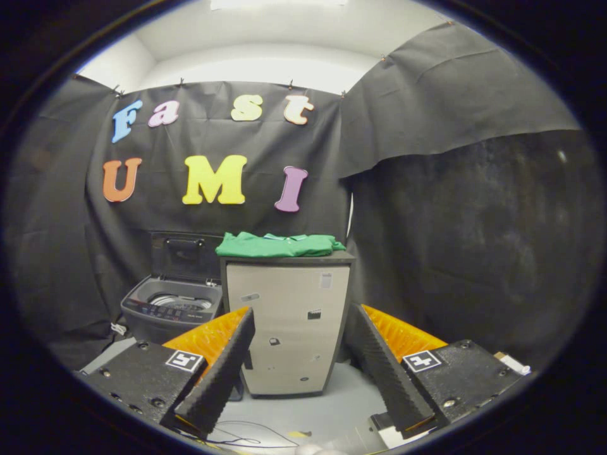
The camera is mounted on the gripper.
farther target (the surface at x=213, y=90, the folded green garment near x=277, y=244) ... the surface at x=213, y=90
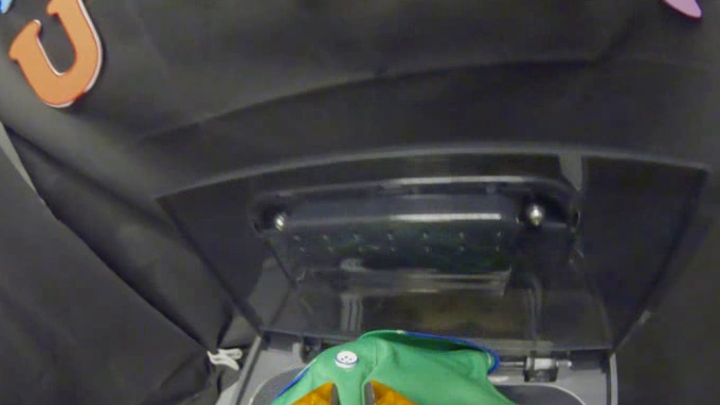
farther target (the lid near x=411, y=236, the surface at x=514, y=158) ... the lid near x=411, y=236
